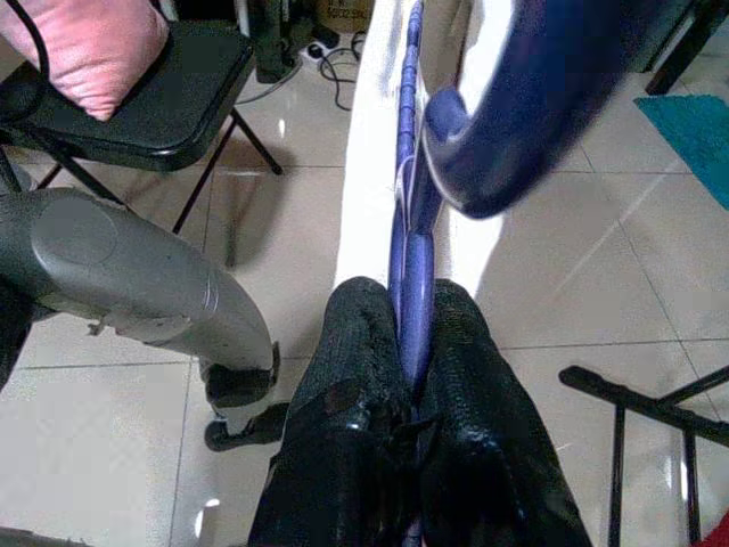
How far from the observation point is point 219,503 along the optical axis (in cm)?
81.9

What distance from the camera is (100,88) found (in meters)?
0.78

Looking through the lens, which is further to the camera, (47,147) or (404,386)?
(47,147)

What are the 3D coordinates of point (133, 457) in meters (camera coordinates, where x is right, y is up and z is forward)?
(-0.430, -0.352, 0.855)

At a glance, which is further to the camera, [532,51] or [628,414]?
[628,414]

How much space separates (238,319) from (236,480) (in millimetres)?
496

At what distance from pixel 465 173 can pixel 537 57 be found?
0.02 meters

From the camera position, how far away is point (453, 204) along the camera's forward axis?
67 millimetres

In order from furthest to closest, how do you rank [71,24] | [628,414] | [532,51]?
[628,414] > [71,24] > [532,51]

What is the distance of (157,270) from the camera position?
1.269 ft

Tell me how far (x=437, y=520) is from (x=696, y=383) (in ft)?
3.34

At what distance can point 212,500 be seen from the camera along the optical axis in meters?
0.82

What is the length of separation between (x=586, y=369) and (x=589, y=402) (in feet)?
0.23

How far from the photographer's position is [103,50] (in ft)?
2.53

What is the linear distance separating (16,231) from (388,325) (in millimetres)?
340

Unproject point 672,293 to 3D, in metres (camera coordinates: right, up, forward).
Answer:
(0.802, -0.061, 1.173)

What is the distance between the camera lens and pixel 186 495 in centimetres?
82.4

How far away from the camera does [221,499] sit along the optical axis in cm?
82.3

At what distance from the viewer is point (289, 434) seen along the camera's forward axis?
0.204 feet

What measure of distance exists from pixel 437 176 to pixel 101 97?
2.935ft

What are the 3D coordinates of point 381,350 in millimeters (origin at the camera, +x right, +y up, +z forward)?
(3, -12, 67)

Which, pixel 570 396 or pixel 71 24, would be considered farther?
pixel 570 396

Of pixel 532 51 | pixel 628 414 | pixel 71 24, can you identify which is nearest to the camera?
pixel 532 51
